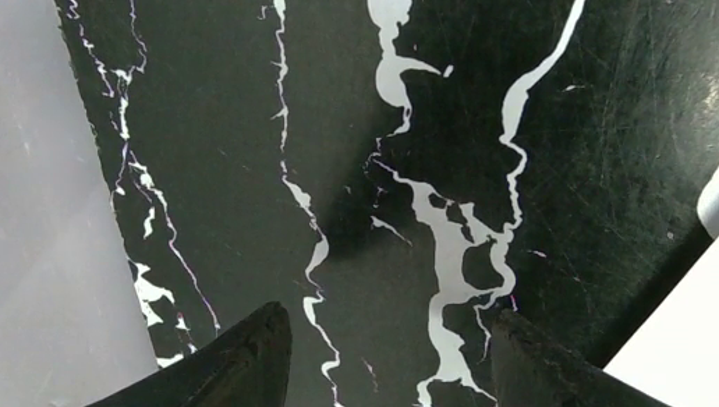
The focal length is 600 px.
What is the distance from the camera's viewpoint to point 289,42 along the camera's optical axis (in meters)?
0.13

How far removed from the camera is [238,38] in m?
0.13

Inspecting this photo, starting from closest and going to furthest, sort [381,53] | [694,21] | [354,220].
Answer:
[694,21], [381,53], [354,220]

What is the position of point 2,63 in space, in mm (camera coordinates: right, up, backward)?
(-81, 32, -145)

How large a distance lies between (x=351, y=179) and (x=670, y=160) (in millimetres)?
68

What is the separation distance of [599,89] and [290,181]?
0.07m

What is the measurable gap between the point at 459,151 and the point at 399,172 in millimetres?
15

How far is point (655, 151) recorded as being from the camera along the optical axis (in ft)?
0.37

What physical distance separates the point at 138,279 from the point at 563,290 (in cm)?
12.3

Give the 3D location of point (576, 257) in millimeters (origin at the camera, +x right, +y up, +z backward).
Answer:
(48, -12, -131)

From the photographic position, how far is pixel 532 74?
11.5 cm

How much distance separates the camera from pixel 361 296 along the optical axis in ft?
0.52

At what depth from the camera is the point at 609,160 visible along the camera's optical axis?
11.7 cm

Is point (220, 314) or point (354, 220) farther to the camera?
point (220, 314)

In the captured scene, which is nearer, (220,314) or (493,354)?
(493,354)

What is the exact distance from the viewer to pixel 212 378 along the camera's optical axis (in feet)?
0.31

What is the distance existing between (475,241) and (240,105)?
0.06 m

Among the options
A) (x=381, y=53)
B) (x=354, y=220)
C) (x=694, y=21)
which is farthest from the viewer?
(x=354, y=220)

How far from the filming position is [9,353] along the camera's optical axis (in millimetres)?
160

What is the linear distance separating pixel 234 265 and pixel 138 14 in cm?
6.7

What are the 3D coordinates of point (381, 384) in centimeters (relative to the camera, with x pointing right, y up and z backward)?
(0.7, -5.3, -17.3)

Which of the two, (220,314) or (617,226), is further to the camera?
(220,314)

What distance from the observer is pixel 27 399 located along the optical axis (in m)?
0.17
